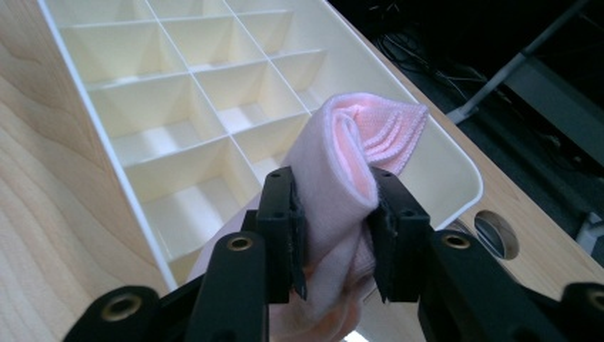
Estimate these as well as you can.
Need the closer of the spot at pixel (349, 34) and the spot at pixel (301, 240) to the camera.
the spot at pixel (301, 240)
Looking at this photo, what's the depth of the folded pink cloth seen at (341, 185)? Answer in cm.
around 7.9 centimetres
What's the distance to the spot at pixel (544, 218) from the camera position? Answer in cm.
around 32.5 centimetres
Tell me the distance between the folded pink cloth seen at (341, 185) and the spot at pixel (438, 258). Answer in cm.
around 2.8 centimetres
